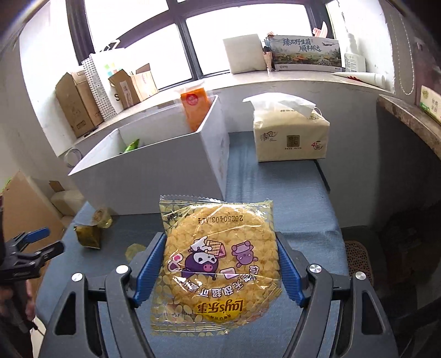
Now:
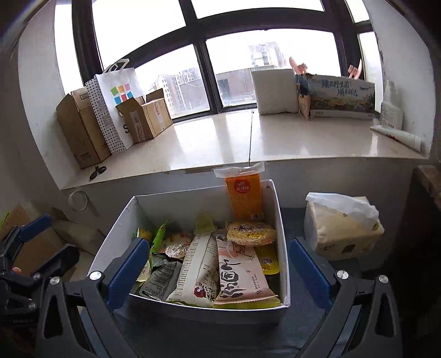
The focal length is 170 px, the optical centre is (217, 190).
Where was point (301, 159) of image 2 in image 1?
[247, 83]
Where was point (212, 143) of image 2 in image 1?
hidden
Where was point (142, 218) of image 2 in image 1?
[121, 146]
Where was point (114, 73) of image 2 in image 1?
[106, 52]
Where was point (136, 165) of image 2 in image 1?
[122, 116]
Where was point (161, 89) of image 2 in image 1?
[148, 63]
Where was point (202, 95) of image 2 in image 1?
[185, 66]
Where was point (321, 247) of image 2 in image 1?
[260, 135]
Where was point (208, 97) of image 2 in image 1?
[190, 68]
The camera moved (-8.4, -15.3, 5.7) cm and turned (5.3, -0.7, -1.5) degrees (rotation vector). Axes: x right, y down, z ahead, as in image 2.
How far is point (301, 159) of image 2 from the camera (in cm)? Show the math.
Same point in image 1: (247, 83)
Lens distortion: too large to triangulate
Depth by eye ≈ 29.6 cm
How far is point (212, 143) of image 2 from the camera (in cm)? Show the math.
Same point in image 1: hidden, so can't triangulate
Depth by eye ≈ 45.4 cm
